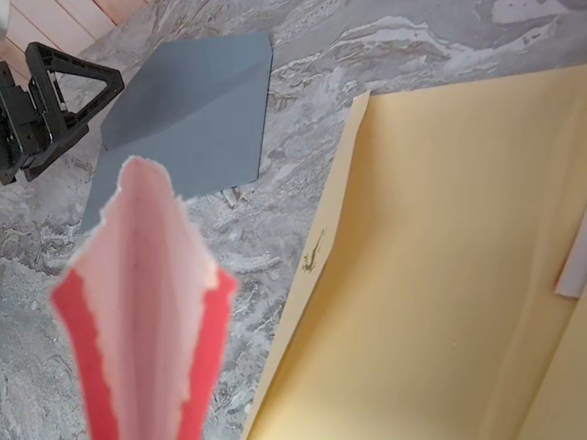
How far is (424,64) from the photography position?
1.041 feet

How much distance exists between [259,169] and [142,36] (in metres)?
0.322

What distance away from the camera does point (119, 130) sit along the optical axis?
1.612 feet

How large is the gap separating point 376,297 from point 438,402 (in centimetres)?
5.8

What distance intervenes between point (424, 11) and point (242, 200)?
0.156 m

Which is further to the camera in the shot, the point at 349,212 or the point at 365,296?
the point at 349,212

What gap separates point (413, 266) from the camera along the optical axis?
260mm

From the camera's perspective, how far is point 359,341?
25.4cm

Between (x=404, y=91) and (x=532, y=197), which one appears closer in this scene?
(x=532, y=197)

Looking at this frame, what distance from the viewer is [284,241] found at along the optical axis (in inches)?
12.16

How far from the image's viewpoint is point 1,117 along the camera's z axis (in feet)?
0.963

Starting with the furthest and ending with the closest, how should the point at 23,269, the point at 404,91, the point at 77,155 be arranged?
1. the point at 77,155
2. the point at 23,269
3. the point at 404,91

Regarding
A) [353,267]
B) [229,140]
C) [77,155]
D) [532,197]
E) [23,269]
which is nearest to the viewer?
[532,197]

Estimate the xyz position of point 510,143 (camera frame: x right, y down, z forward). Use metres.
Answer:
(0.099, -0.032, 0.268)

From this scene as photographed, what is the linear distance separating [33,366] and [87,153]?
25.4cm

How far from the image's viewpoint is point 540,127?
266 millimetres

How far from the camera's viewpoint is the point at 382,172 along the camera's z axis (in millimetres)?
295

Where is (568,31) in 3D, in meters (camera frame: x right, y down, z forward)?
(0.125, -0.083, 0.283)

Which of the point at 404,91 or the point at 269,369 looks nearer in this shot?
the point at 269,369

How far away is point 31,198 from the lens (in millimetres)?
554

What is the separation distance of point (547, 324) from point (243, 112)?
25.3 centimetres

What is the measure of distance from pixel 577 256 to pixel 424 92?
0.398 ft

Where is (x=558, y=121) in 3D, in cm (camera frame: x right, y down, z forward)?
(11.5, -4.0, 26.3)
